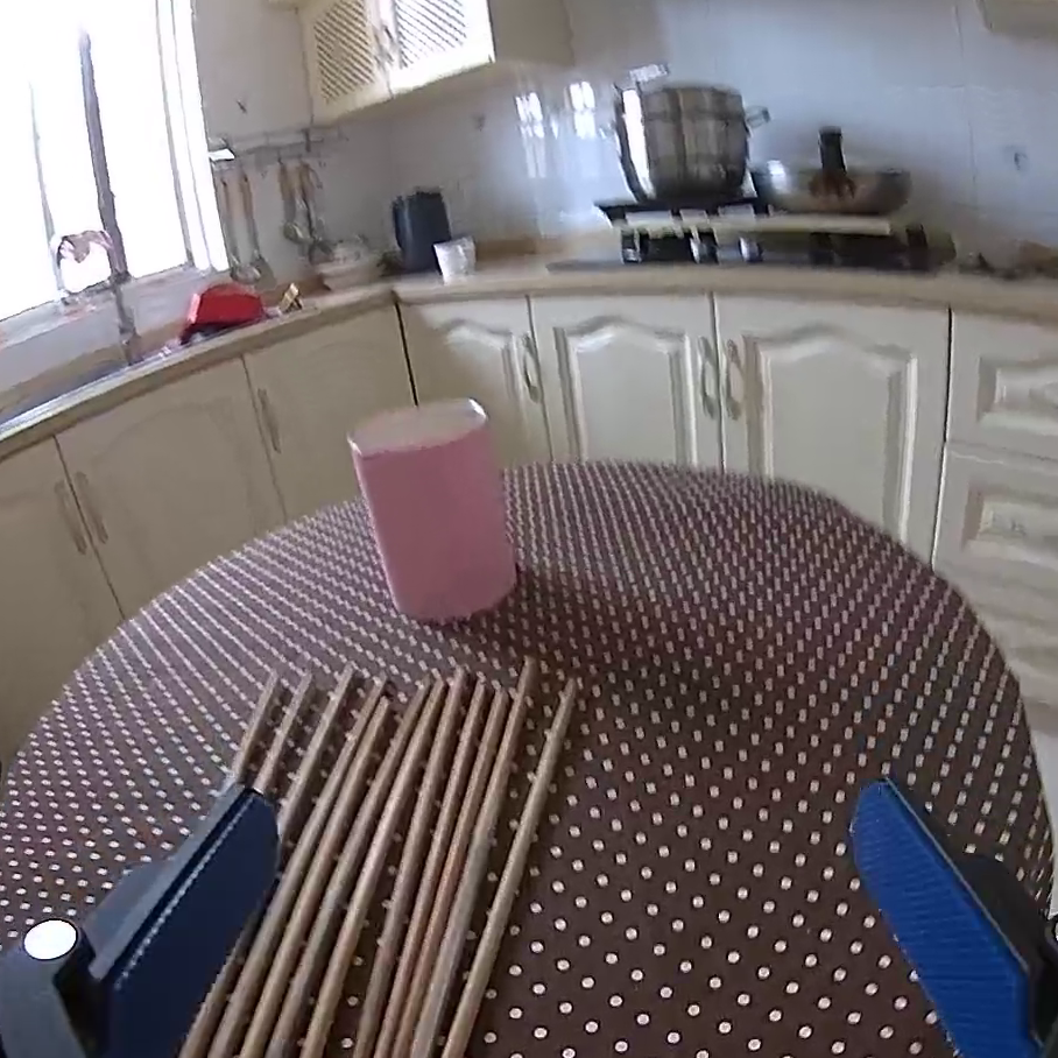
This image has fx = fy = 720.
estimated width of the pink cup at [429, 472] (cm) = 7.9
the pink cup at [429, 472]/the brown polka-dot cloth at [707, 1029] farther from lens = pink cup
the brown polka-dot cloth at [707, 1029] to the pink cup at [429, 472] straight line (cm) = 30.3
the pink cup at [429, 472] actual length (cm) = 13.6
